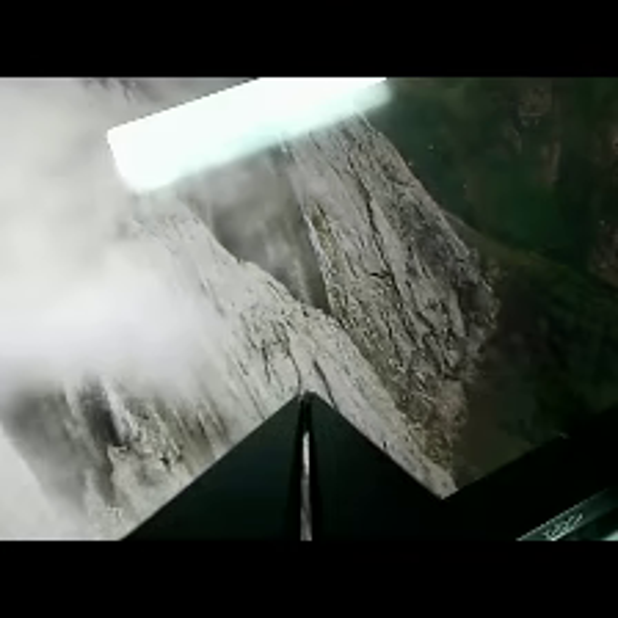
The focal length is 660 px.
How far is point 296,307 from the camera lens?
0.381m

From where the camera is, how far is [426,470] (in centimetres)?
38.5

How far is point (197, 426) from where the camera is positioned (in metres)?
0.365

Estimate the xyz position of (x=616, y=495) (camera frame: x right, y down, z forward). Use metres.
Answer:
(0.201, 0.108, 0.406)

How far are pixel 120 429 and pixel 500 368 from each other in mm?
224

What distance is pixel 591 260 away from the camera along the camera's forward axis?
1.365 ft

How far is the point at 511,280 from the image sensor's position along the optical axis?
405 mm

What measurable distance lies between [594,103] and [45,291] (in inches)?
14.06

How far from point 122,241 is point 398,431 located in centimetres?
19.1

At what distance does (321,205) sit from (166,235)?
0.301 ft

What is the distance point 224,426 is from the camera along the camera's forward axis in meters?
0.368

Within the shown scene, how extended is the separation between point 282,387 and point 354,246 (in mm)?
93

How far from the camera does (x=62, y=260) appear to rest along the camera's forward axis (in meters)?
0.360

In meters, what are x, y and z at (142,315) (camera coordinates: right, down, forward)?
(-0.080, -0.002, 0.364)

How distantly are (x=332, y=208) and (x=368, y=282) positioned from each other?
49mm

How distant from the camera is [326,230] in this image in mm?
390

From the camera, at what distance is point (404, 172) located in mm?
400

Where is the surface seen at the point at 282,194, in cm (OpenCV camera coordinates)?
(-0.3, -7.3, 38.7)
